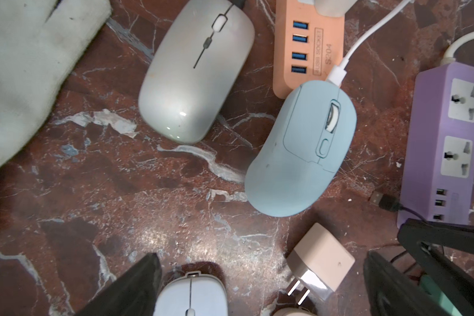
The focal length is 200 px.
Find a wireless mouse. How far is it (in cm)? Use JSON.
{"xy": [291, 171], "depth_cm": 13.6}
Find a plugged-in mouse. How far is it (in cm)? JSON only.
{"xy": [197, 62], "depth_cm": 14.4}
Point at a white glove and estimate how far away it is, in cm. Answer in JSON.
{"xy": [29, 45], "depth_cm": 13.9}
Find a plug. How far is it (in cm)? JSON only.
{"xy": [319, 261], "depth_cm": 16.7}
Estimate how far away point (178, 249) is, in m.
0.170
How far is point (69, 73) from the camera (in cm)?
14.8
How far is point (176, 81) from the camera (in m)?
0.142
